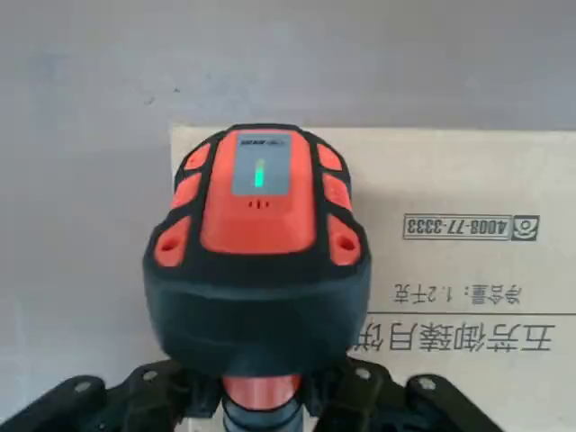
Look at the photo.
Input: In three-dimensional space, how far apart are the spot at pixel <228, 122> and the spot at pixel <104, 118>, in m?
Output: 0.147 m.
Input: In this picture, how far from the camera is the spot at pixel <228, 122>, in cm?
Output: 40.8 cm.
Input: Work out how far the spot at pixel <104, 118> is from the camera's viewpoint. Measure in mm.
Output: 409 mm.
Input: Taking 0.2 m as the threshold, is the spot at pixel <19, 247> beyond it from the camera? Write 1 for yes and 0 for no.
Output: 1
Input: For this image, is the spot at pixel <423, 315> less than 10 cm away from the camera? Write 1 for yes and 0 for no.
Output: 0
